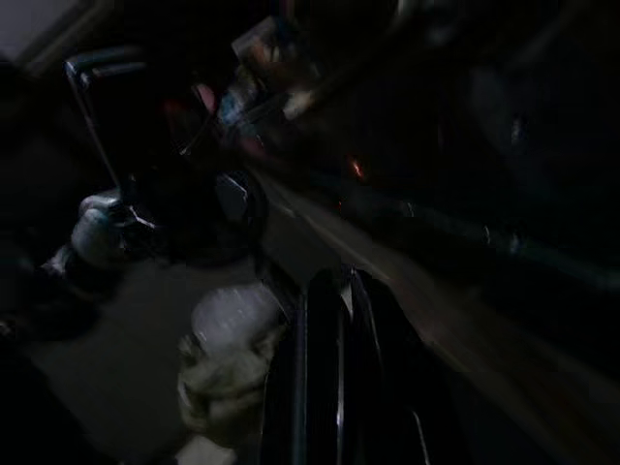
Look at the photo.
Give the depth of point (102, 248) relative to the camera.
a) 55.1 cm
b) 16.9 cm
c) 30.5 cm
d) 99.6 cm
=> c
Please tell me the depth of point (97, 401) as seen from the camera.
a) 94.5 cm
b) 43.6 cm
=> a
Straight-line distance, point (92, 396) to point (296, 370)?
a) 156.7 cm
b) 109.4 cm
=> b
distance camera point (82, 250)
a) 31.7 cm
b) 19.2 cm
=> a
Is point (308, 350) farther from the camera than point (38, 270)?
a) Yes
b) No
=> b
